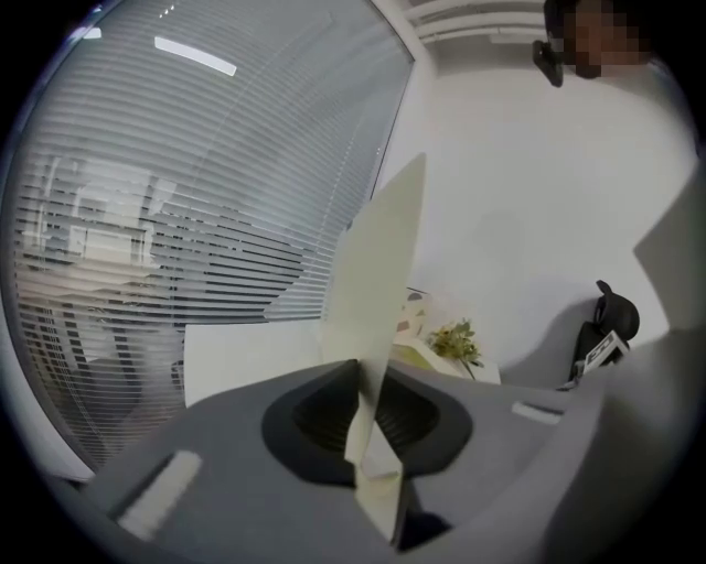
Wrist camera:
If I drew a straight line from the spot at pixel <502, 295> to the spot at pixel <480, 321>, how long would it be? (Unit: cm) ~13.2 cm
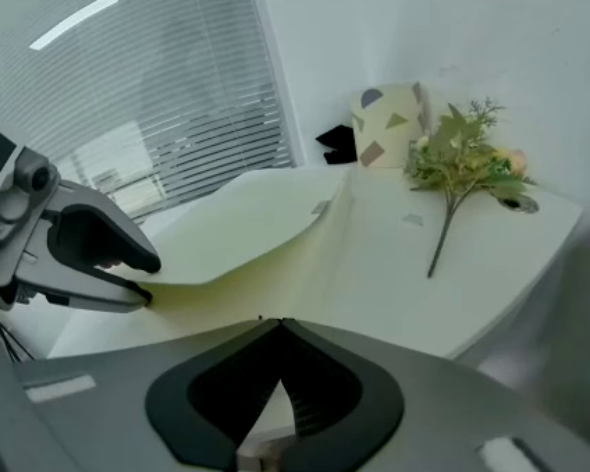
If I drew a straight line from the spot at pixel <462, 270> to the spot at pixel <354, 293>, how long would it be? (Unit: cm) ~11.3 cm
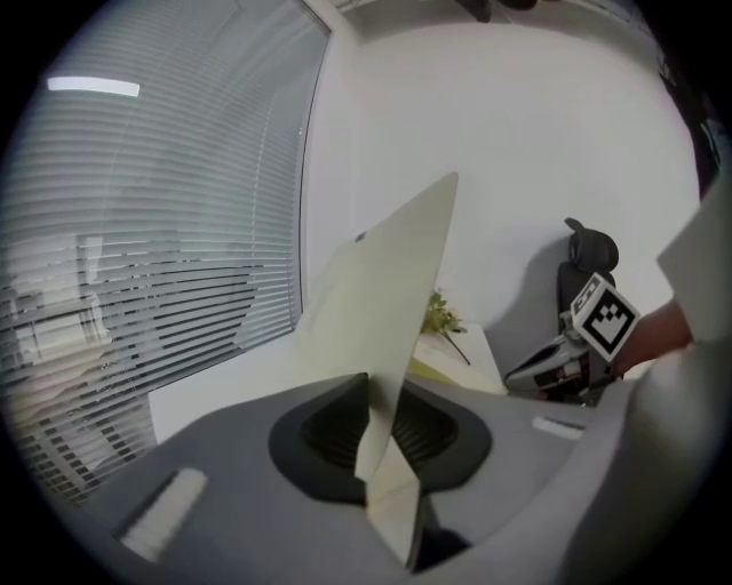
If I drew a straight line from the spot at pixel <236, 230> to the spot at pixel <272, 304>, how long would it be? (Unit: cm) ~24.1 cm
